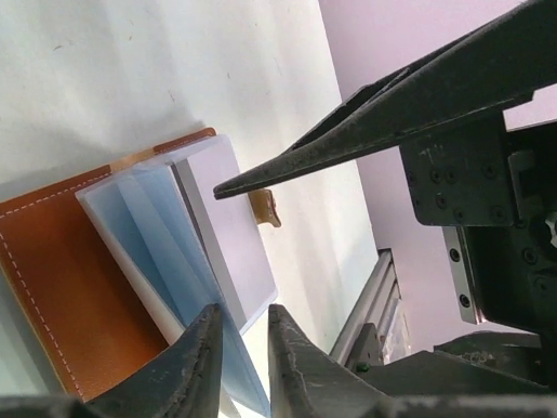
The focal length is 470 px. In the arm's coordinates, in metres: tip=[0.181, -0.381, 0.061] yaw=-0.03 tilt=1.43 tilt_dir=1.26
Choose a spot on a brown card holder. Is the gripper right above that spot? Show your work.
Brown card holder: pixel (95, 330)
Going straight down, the gripper lands at: (131, 330)
Gap right in the picture ~ -0.015 m
Gap up in the picture ~ -0.002 m
Picture right, in the arm's axes = (cos(yaw), sin(yaw)) = (cos(-0.03), sin(-0.03)) = (1.000, -0.030)
Picture up, in the arm's axes = (-sin(yaw), cos(yaw)) = (0.030, 1.000)
Move = gap right * picture right + gap up * picture up = -0.015 * (1.000, -0.030) + (-0.002) * (0.030, 1.000) = (-0.015, -0.002) m
New position = tip + move = (0.181, -0.381) + (-0.015, -0.002) = (0.166, -0.383) m
Distance to move = sqrt((-0.015)**2 + (-0.002)**2) = 0.015 m
Lined up (within 0.02 m)? 0.015 < 0.02, so yes
